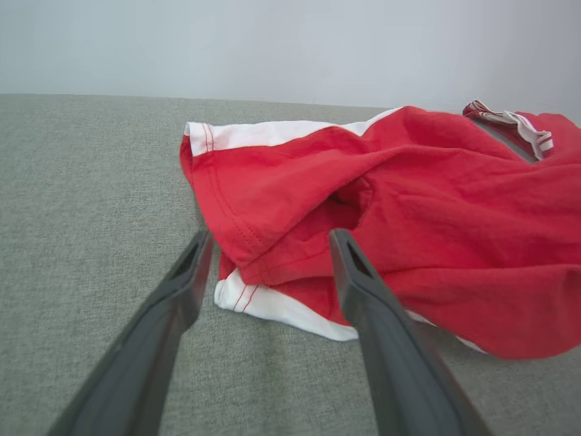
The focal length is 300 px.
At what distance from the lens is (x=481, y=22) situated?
0.555m

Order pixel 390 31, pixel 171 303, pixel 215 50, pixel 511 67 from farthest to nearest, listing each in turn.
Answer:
pixel 511 67 > pixel 390 31 > pixel 215 50 > pixel 171 303

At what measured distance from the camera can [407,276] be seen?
154 mm

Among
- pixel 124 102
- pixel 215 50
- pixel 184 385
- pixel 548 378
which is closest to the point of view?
pixel 184 385

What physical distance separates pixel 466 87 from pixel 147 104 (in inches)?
25.58

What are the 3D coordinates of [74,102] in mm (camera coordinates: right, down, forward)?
(-228, -122, 286)

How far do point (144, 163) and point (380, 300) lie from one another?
20.7 cm

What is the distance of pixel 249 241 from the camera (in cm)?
14.9

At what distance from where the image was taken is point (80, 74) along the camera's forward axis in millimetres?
404

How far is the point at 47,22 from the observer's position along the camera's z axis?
35.2cm

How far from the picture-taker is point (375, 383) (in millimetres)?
69

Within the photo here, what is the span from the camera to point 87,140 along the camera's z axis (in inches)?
8.98

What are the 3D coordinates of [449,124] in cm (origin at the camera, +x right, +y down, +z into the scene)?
(11.7, -6.9, 22.4)

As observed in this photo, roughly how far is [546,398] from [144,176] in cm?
28.6

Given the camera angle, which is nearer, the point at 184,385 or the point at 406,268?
the point at 184,385

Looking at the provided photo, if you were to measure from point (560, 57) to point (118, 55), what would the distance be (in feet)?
2.990

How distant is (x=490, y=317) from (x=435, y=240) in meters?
0.045

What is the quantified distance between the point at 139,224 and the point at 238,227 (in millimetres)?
73

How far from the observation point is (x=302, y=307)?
16.3 cm

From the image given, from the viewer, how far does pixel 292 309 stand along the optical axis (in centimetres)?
16.1

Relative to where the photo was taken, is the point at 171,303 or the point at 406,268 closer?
the point at 171,303

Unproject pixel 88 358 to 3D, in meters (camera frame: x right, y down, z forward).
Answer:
(-0.092, 0.064, 0.127)

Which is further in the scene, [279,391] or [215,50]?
[215,50]
